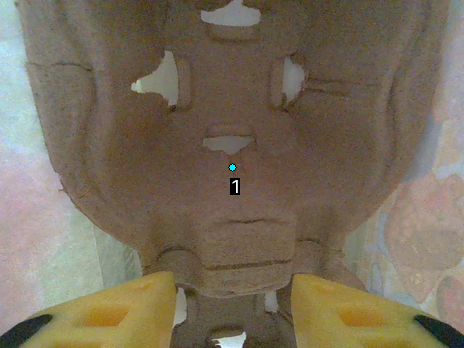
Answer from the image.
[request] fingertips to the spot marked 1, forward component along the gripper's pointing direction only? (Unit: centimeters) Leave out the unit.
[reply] 3.4
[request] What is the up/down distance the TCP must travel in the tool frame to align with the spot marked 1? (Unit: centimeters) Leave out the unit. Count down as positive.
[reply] -2.8
